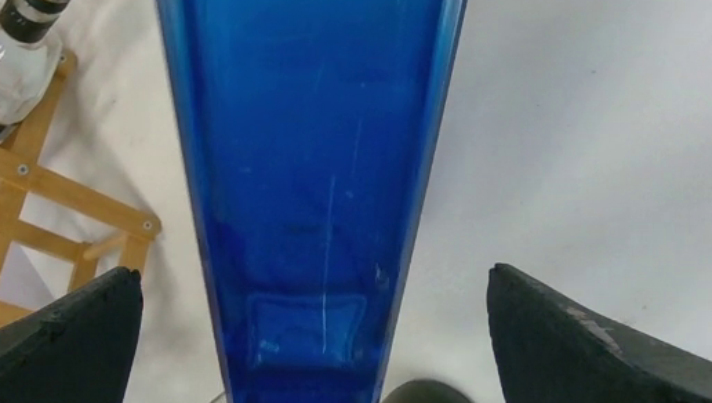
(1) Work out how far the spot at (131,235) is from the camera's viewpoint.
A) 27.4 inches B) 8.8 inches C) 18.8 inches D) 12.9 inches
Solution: C)
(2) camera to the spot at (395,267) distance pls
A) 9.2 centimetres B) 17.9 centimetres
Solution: B)
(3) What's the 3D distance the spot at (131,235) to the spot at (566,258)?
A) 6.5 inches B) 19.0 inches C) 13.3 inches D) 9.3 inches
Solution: C)
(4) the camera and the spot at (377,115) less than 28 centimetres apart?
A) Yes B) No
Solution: A)
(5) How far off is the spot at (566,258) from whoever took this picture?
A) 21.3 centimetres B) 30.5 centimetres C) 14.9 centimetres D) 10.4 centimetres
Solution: B)
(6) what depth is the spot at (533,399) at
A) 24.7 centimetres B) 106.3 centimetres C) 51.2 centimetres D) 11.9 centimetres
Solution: D)
